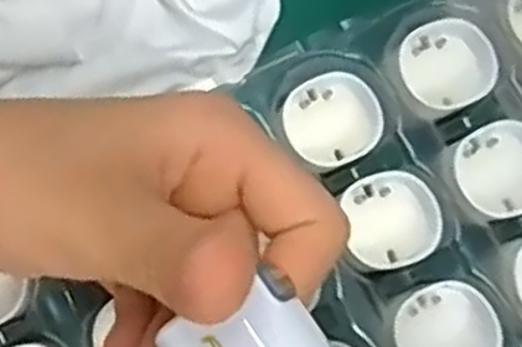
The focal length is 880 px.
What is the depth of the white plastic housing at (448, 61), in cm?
28.3
